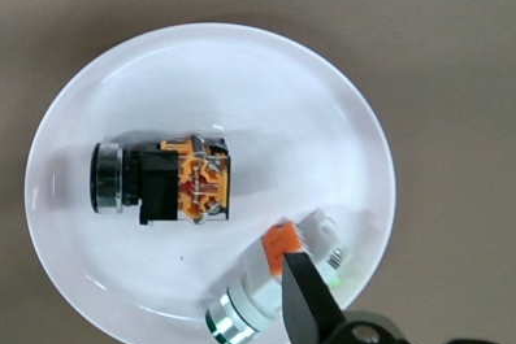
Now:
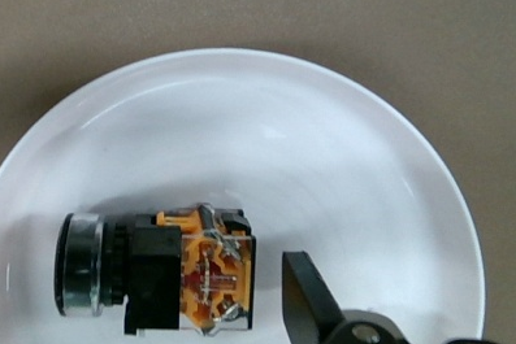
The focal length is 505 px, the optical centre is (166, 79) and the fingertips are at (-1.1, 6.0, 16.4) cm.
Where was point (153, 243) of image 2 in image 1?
[158, 163]
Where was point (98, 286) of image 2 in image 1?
[120, 192]
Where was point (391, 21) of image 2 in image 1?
out of view
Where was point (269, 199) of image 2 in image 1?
[243, 130]
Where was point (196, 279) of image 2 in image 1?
[189, 186]
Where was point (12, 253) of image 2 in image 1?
[56, 173]
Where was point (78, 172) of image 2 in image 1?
[102, 113]
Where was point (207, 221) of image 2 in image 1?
[197, 146]
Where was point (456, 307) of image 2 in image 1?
[377, 203]
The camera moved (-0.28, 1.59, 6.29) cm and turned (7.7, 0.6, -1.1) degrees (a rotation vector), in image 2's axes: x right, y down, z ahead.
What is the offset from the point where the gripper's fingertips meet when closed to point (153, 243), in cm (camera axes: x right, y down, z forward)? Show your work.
Same point in image 1: (158, 163)
Lens distortion: small
Without the rotation = (158, 163) rotated by (-7.7, -0.6, 1.1) degrees = (150, 235)
Shift in y = 235 - 243 = -8 px, too small to triangulate
Estimated depth: about 16.8 cm
Right of the camera = (x - centre x) * depth / focal length = (153 - 166) * 16.8 / 505 = -0.4 cm
Down from the camera = (y - centre y) * depth / focal length = (243 - 79) * 16.8 / 505 = 5.5 cm
From the fingertips = (right, down, depth) - fingertips = (-0.4, 5.5, 16.8) - (-1.1, 6.0, 16.4) = (0.7, -0.5, 0.4) cm
Would closing now pinch that exact spot? yes
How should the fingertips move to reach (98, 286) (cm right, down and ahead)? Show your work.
Same point in image 1: (120, 192)
Lens distortion: small
Without the rotation = (120, 192) rotated by (-7.7, -0.6, 1.1) degrees = (110, 265)
Shift in y = 265 - 286 = -21 px
Pixels from centre = 265 - 79 = 186 px
Depth = (focal length * move down - pixels from centre * move ahead) / shift = (505 * 1.59 - 186 * 6.29) / (-21) = (802.95 - 1169.94) / (-21) = -366.99 / (-21) = 17.5 cm
Right of the camera = (x - centre x) * depth / focal length = (98 - 166) * 17.5 / 505 = -2.4 cm
Down from the camera = (y - centre y) * depth / focal length = (286 - 79) * 17.5 / 505 = 7.2 cm
From the fingertips = (right, down, depth) - fingertips = (-2.4, 7.2, 17.5) - (-1.1, 6.0, 16.4) = (-1.3, 1.2, 1.1) cm
Would closing now pinch that exact spot? maybe
